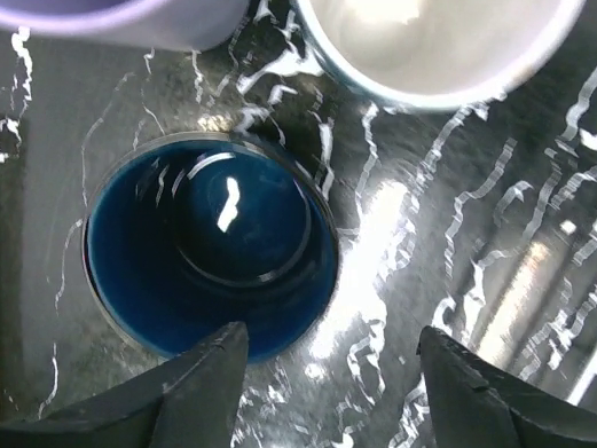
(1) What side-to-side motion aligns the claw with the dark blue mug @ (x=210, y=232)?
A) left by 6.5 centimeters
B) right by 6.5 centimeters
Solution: A
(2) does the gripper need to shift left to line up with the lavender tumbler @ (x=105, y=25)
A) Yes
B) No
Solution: A
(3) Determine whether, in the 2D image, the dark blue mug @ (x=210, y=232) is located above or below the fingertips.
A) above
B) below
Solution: A
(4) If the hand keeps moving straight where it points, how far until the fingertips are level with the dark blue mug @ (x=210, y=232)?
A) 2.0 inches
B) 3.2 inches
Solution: B
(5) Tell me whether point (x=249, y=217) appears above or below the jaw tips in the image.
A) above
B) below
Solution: A
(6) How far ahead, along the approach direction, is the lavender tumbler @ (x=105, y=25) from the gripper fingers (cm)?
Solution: 1.8 centimeters
